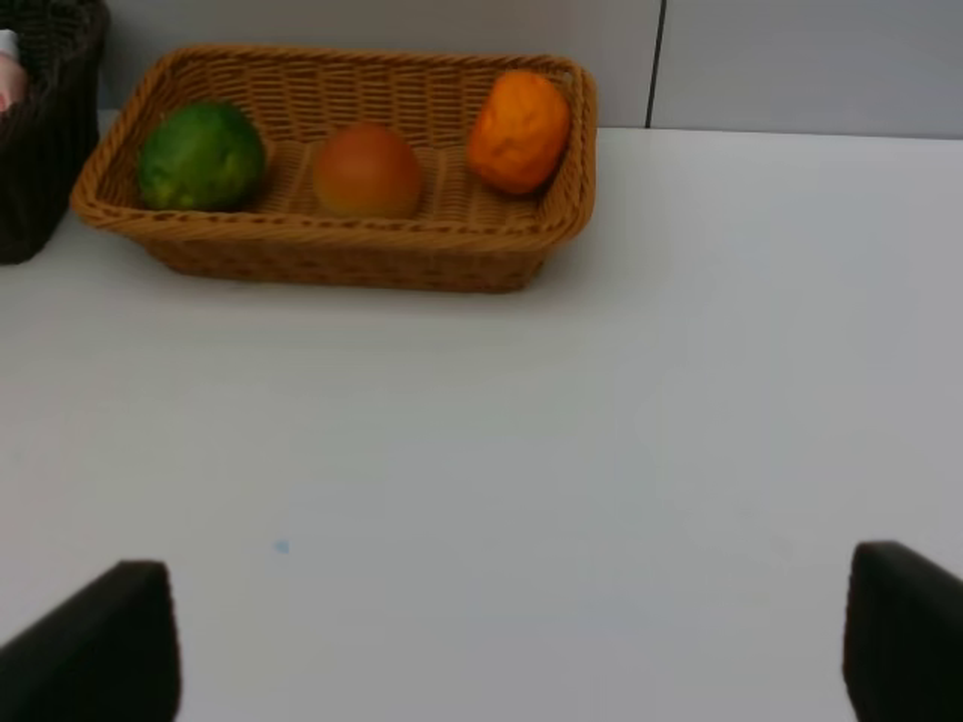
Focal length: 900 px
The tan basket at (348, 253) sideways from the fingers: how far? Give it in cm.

Left: 7.9 cm

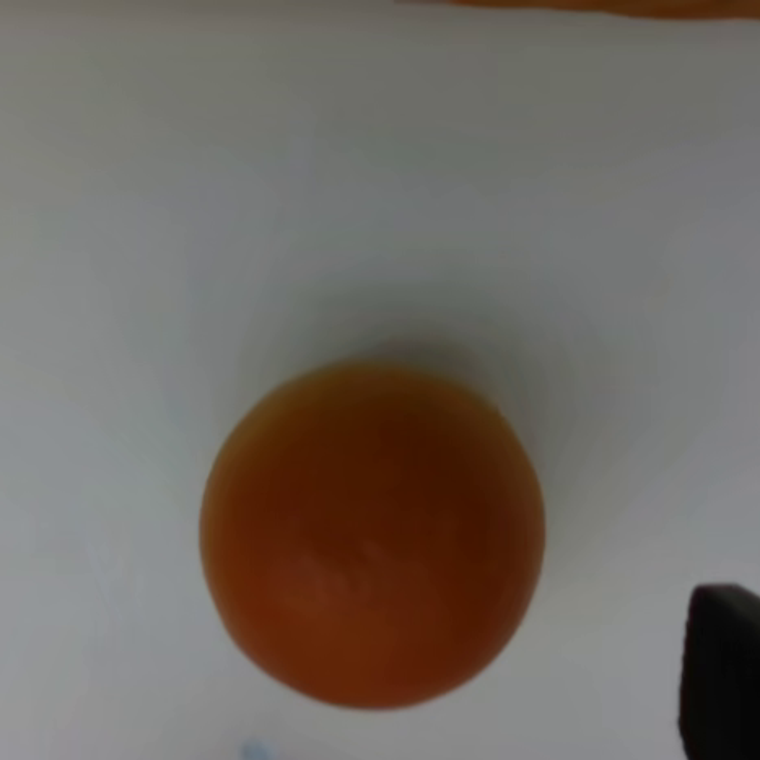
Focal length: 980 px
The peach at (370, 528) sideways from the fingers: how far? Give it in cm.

Right: 1.0 cm

